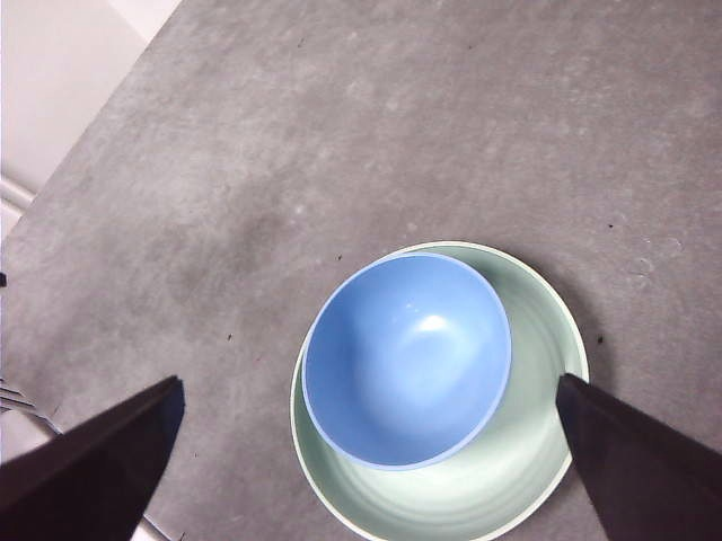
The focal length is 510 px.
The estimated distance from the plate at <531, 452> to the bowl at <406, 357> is 103 mm.
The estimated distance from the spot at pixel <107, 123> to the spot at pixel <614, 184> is 694 mm.
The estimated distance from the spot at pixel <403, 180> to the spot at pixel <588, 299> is 187 mm.
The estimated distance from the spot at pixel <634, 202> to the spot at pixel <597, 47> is 156 mm.
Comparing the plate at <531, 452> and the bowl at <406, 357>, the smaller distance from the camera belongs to the plate.
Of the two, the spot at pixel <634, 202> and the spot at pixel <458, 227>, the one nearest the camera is the spot at pixel <634, 202>.
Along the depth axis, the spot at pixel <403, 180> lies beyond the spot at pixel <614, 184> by 86 mm.
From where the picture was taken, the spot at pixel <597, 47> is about 422 mm away.
